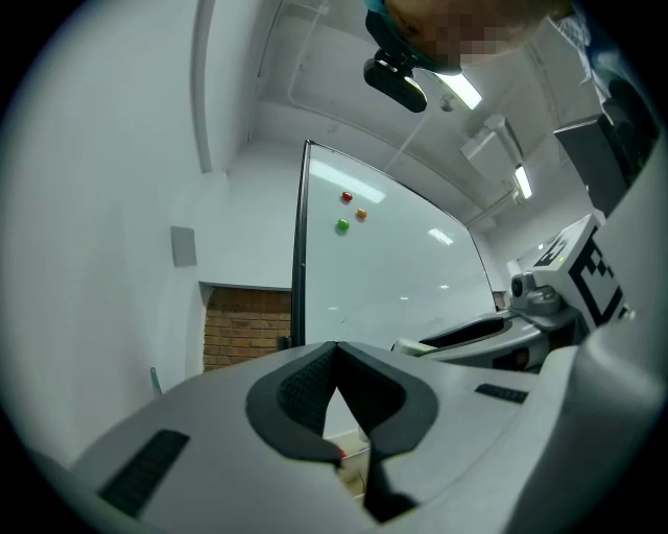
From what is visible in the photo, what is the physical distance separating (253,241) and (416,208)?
0.964m

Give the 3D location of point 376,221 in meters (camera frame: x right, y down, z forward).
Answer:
(0.112, -0.120, 0.403)

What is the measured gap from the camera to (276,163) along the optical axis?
1.327m

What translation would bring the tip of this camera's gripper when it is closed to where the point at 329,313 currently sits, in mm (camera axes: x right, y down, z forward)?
(-16, 23, 140)

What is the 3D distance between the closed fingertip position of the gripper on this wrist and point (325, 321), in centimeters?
13.8

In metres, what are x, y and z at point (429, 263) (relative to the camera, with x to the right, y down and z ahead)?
(0.301, -0.010, 0.454)

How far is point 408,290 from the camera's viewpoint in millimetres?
359

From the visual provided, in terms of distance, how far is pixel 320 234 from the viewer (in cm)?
30.4

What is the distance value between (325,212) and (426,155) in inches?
95.14

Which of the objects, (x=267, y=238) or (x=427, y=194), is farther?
(x=427, y=194)

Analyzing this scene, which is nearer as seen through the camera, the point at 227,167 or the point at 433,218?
the point at 433,218

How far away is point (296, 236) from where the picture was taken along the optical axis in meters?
0.279

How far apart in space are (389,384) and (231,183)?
1495mm

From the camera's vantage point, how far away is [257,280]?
907 millimetres

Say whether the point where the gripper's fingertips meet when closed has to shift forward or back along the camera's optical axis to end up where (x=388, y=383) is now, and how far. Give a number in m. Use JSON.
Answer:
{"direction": "back", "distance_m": 0.053}

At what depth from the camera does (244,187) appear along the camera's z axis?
108.8 cm

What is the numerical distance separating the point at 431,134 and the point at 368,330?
2484 mm

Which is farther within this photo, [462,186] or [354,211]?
[462,186]

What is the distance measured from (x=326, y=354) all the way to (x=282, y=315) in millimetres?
1004

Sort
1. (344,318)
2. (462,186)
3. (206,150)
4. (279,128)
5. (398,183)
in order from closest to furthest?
(344,318), (398,183), (206,150), (279,128), (462,186)

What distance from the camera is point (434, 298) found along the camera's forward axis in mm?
400

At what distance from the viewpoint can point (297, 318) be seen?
223 millimetres

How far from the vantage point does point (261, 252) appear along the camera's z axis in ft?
3.194

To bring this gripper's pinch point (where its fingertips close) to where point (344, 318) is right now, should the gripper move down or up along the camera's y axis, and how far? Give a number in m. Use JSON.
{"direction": "down", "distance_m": 0.035}

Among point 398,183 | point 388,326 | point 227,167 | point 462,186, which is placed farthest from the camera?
point 462,186

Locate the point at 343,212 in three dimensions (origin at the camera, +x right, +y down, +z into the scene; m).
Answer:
(0.023, -0.128, 0.359)

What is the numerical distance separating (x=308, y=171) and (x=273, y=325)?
92.0 cm
